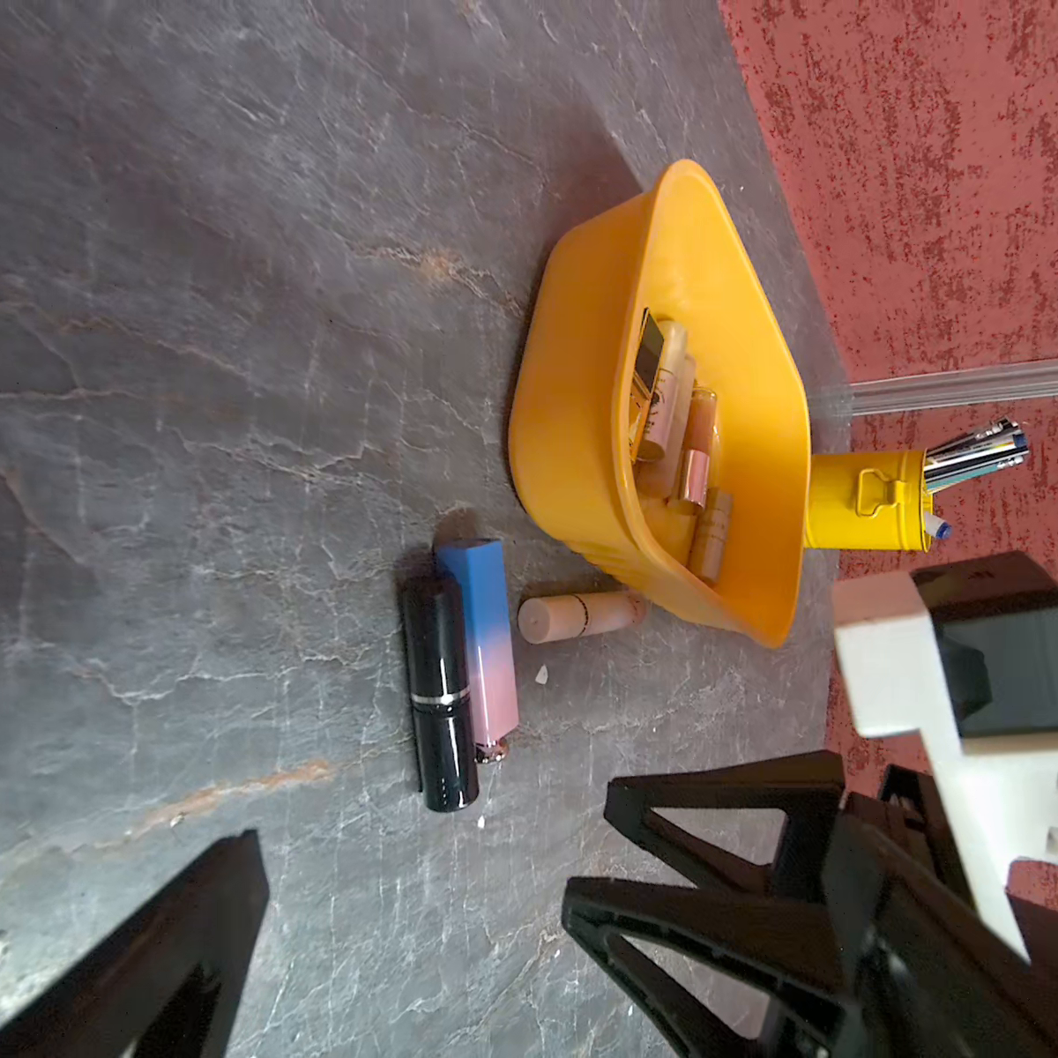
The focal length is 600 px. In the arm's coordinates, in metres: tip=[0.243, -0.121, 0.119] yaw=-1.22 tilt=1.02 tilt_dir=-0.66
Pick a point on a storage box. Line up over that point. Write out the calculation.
Storage box: pixel (577, 385)
Going straight down, the gripper lands at: (216, 727)
Offset right in the image ≈ 0.109 m
Offset up in the image ≈ 0.099 m
Image right, in the arm's axes = (cos(yaw), sin(yaw)) = (cos(-1.22), sin(-1.22)) = (0.344, -0.939)
Image up, in the arm's axes = (-sin(yaw), cos(yaw)) = (0.939, 0.344)
Move = offset right · image right + offset up · image up = 0.109 · (0.344, -0.939) + 0.099 · (0.939, 0.344) = (0.130, -0.068) m
Goal = tip + move = (0.243, -0.121) + (0.130, -0.068) = (0.373, -0.189) m
Distance to move = √(0.130² + (-0.068)²) = 0.147 m
Already lined up (within 0.02 m)? 0.147 ≥ 0.02, so no
